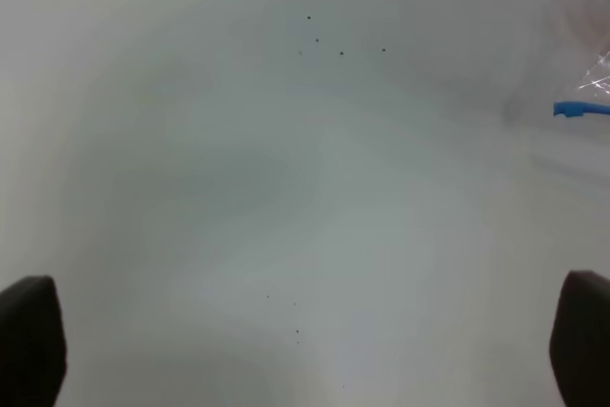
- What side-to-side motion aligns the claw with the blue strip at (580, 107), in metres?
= right: 0.210
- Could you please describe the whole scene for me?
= The view is mostly a smooth, pale grey surface with a few small dark specks scattered on it. Part of a narrow blue item and something shiny and see-through can be seen at the upper right edge. Two dark gripper fingers show at the lower left and lower right.
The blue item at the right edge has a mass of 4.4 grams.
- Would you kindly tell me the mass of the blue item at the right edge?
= The blue item has a mass of 4.4 grams.
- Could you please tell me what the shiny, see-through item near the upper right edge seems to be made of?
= It seems to be made of thin, clear plastic.
